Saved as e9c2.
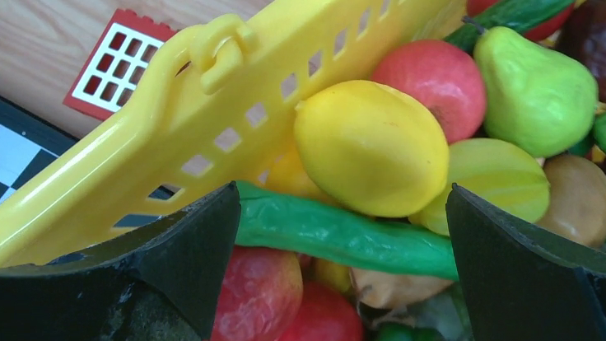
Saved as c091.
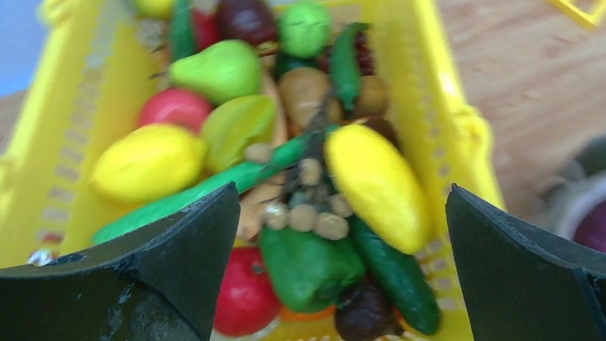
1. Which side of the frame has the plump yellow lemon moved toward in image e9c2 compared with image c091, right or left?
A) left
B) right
B)
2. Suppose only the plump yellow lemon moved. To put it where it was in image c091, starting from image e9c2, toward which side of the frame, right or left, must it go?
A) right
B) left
B)
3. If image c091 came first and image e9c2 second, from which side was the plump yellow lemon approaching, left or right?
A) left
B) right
A)
